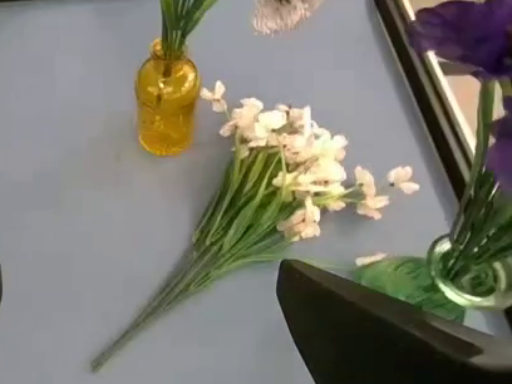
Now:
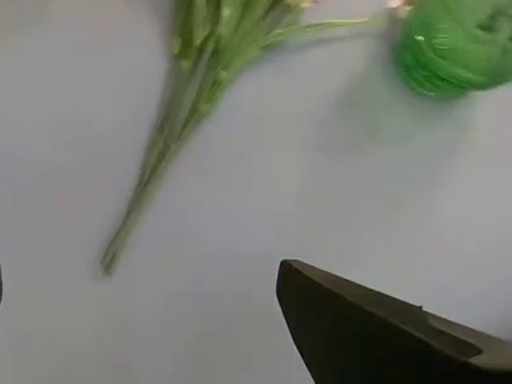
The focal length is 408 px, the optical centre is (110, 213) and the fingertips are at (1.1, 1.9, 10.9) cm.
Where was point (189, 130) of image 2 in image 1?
[179, 300]
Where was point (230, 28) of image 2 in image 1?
[231, 241]
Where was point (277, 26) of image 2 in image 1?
[266, 251]
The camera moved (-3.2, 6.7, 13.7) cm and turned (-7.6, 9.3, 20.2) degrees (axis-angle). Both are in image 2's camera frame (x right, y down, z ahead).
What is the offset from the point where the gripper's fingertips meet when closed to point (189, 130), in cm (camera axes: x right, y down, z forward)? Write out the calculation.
Same point in image 1: (179, 300)
Lens distortion: small
Without the rotation = (179, 300) rotated by (7.6, -9.3, -20.2) degrees = (128, 228)
Shift in y = 228 − 130 = 98 px
Pixels from centre = 228 − 213 = 15 px
Depth = (focal length × move down − pixels from centre × move ahead) ÷ shift = (408 × 6.7 − 15 × 13.7) ÷ 98 = (2733.6 − 205.5) ÷ 98 = 2528.1 ÷ 98 = 25.8 cm
Right of the camera = (x − centre x) × depth ÷ focal length = (189 − 110) × 25.8 ÷ 408 = 5.0 cm
Down from the camera = (y − centre y) × depth ÷ focal length = (130 − 213) × 25.8 ÷ 408 = -5.2 cm
From the fingertips = (right, down, depth) − fingertips = (5.0, -5.2, 25.8) − (1.1, 1.9, 10.9) = (3.9, -7.1, 14.9) cm
Between the fingers? no
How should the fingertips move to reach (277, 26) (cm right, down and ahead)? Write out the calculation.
Same point in image 1: (266, 251)
Lens distortion: small
Without the rotation = (266, 251) rotated by (7.6, -9.3, -20.2) degrees = (190, 155)
Shift in y = 155 − 26 = 129 px
Pixels from centre = 155 − 213 = -58 px
Depth = (focal length × move down − pixels from centre × move ahead) ÷ shift = (408 × 6.7 − (-58) × 13.7) ÷ 129 = (2733.6 − (-794.6)) ÷ 129 = 3528.2 ÷ 129 = 27.4 cm
Right of the camera ≈ 11.3 cm
Down from the camera ≈ -12.6 cm
From the fingertips = (right, down, depth) − fingertips = (11.3, -12.6, 27.4) − (1.1, 1.9, 10.9) = (10.2, -14.5, 16.5) cm
Between the fingers? no
